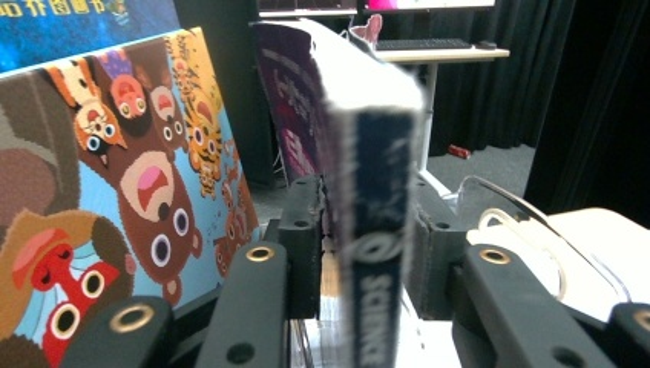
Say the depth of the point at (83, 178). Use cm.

Somewhere near 8.6 cm.

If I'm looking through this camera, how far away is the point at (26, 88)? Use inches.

Depth: 2.9 in.

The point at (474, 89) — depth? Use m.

Its depth is about 2.132 m.

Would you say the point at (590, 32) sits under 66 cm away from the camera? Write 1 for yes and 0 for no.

0

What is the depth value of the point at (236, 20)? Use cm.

It's about 132.7 cm away.

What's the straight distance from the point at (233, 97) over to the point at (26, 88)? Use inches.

About 59.6 in, straight-line.

